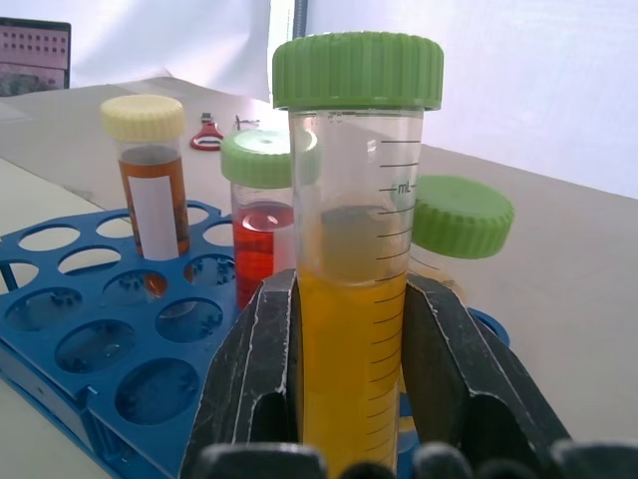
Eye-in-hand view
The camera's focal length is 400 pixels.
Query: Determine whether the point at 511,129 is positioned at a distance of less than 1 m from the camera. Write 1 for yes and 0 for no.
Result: 1
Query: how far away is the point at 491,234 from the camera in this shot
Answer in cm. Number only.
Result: 10.6
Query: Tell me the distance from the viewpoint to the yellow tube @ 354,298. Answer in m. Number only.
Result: 0.080
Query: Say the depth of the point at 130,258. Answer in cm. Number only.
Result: 20.3
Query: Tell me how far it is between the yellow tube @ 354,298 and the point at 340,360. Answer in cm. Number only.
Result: 1.5
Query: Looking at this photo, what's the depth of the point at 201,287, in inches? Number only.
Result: 7.4
